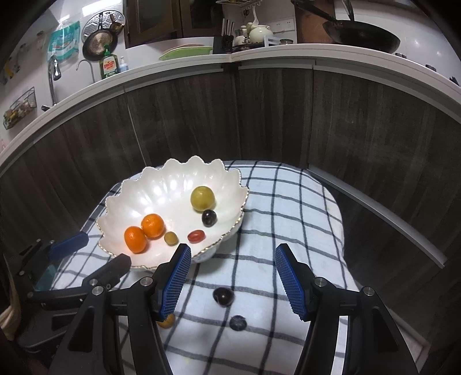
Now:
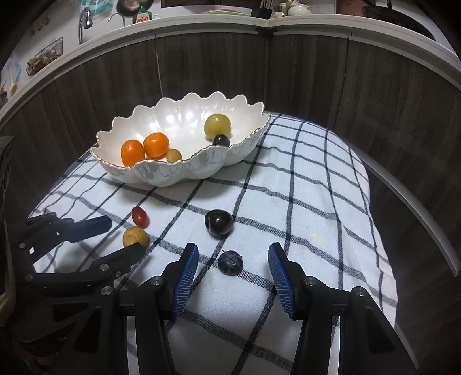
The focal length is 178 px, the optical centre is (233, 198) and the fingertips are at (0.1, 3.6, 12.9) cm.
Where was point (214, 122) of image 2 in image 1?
[199, 196]
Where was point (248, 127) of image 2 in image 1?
[229, 194]
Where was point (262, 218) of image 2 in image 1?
[254, 285]
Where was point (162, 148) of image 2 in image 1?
[159, 230]
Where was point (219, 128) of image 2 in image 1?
[204, 202]
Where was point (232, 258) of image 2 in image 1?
[239, 321]
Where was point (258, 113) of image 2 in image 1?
[237, 182]
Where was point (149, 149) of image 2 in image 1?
[148, 232]
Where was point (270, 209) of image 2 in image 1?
[259, 275]
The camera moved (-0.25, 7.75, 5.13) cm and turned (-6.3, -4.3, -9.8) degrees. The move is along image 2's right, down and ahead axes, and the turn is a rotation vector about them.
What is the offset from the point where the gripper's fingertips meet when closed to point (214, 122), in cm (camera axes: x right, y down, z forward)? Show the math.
Match in image 1: (199, 196)
Lens distortion: too large to triangulate
Depth by eye ≈ 27.0 cm
Right of the camera ≈ -3.1 cm
Down from the camera ≈ -12.4 cm
Offset = (right, down, depth) − fingertips = (-3.1, -12.4, 27.0) − (0.1, 3.6, 12.9) = (-3.2, -16.0, 14.1) cm
Between the fingers? no
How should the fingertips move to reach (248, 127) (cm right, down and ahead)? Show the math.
Match in image 1: (229, 194)
Lens distortion: too large to triangulate
Depth by eye ≈ 28.0 cm
Right of the camera ≈ 2.5 cm
Down from the camera ≈ -12.0 cm
Offset = (right, down, depth) − fingertips = (2.5, -12.0, 28.0) − (0.1, 3.6, 12.9) = (2.4, -15.6, 15.1) cm
Between the fingers? no
